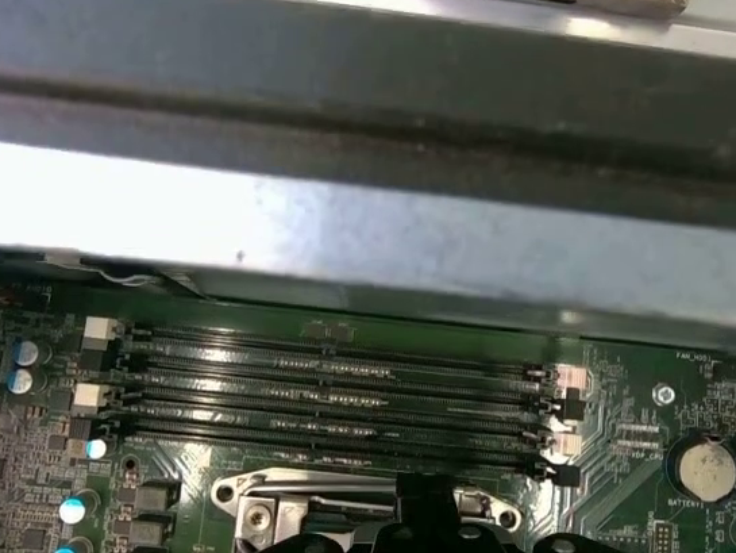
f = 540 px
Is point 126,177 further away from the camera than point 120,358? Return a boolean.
false
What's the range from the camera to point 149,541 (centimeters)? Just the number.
16.6
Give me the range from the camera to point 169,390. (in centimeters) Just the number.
17.7
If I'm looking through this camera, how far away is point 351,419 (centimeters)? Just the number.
17.7
